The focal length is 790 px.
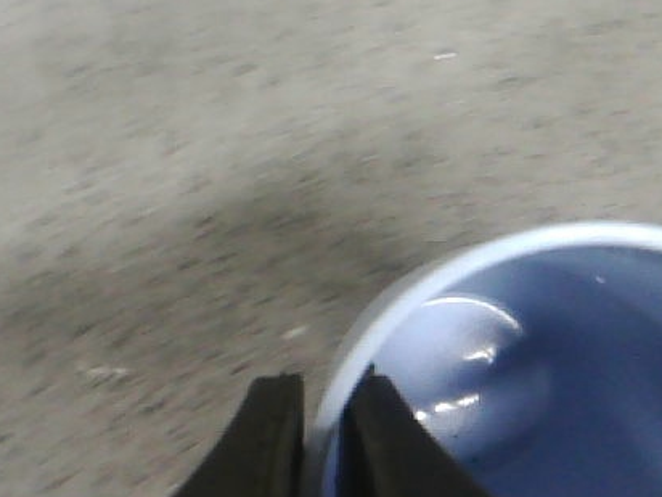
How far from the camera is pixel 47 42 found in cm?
22.8

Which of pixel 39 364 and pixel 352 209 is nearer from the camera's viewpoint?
pixel 39 364

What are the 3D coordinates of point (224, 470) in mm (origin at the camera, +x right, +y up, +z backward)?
(-12, -25, -89)

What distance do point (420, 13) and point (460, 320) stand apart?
11.1cm

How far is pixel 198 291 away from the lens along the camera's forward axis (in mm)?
226

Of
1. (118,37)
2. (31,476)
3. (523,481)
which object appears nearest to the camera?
(523,481)

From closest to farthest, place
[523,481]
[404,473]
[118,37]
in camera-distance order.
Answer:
1. [404,473]
2. [523,481]
3. [118,37]

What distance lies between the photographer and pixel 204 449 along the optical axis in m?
0.220

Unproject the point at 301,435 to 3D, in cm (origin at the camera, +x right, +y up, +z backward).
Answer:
(-0.4, -2.6, -11.0)

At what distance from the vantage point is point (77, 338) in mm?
218

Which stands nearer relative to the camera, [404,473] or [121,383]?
[404,473]

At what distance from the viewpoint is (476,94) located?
0.251 meters

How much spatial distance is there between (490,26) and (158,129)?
0.365ft

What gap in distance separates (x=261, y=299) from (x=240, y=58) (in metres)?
0.073

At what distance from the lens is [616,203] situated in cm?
25.5

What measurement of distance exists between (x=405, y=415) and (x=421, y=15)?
176 millimetres

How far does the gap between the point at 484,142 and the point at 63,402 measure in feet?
0.482

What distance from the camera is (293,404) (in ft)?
0.354

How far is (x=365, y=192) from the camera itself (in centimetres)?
24.0

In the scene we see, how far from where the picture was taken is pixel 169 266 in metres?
0.225

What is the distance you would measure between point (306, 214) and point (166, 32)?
68 millimetres

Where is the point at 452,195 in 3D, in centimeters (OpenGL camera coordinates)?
(3.8, 1.6, -24.5)

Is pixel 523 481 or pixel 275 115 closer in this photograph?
pixel 523 481
